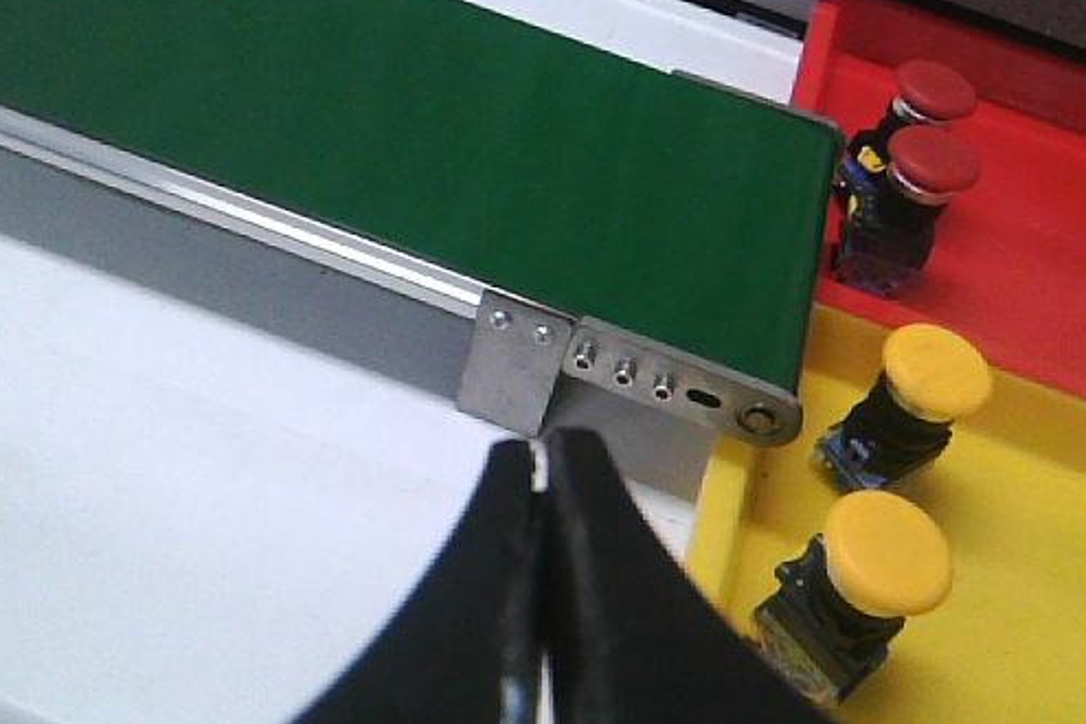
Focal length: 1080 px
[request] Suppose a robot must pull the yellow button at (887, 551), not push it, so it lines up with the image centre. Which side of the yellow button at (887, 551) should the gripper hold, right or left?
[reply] left
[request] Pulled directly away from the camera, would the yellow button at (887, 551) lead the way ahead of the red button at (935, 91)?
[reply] no
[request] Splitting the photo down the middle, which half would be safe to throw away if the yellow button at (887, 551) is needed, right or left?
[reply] left
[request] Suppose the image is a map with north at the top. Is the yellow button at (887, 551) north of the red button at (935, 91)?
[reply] no
